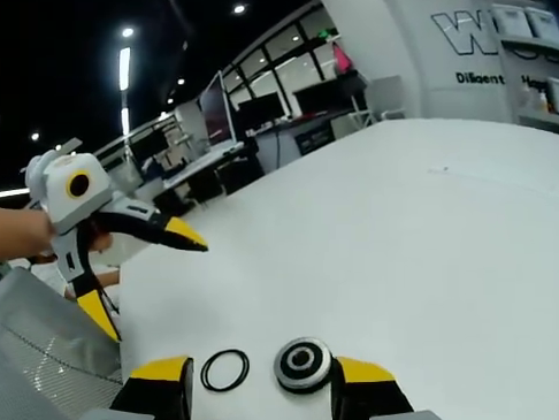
Compare the depth of the point at (152, 112) and the point at (54, 231). Which is farther? Answer: The point at (152, 112).
Compare the depth of the point at (308, 231) and the point at (237, 395). Which is farther? Answer: The point at (308, 231).
Compare the depth of the point at (327, 319) and the point at (384, 70). Which is farther? Answer: The point at (384, 70).
Checking: how far is the point at (54, 231) from the point at (327, 319)? I need it in centimeters. Roughly is fine. Answer: 28 centimeters.
i need the depth for the point at (281, 365)
I need it in centimeters. Roughly is fine. Answer: 15 centimeters.
how far between the point at (237, 395) and the point at (152, 112)
I need it in centimeters. Roughly is fine. Answer: 484 centimeters.
